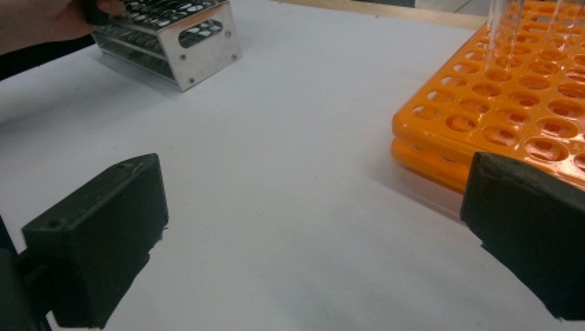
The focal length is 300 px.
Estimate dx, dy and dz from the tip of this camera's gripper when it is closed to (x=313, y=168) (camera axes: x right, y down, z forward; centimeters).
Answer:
(0.9, -0.6, 13.3)

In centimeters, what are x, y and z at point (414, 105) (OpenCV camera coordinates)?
(8.5, -4.2, 20.7)

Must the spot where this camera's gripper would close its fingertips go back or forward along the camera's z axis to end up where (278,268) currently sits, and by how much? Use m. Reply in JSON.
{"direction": "forward", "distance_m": 0.076}

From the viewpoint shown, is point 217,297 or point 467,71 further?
point 467,71

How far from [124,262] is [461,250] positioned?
18.4cm

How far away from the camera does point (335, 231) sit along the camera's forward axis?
202 mm

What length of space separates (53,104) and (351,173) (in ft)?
1.31

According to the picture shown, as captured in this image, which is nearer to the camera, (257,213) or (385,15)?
(257,213)

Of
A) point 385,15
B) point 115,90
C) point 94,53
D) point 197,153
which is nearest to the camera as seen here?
point 197,153

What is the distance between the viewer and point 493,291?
162mm

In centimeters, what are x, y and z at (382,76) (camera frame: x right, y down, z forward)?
(10.1, -9.9, 33.0)

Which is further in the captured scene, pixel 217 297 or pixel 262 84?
pixel 262 84

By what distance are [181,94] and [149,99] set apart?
0.04 metres

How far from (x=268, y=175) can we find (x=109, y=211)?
0.606 feet

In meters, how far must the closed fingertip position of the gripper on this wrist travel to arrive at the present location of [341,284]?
0.09

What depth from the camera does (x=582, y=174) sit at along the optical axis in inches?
5.94

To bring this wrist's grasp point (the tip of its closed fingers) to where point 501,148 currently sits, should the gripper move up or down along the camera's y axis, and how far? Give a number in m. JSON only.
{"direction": "up", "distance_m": 0.019}

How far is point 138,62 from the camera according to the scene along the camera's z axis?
411 mm

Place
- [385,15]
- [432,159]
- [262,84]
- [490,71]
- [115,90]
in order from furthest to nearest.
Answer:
[385,15]
[115,90]
[262,84]
[490,71]
[432,159]

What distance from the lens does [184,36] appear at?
357mm

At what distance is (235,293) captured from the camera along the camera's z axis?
18.1 cm

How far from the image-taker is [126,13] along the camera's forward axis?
377mm

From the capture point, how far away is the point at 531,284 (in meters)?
0.07

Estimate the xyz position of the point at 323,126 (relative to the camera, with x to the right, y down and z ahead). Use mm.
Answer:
(30, -38, 284)

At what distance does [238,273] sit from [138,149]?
0.587ft

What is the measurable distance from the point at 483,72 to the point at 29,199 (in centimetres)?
39.4

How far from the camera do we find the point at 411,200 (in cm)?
21.1
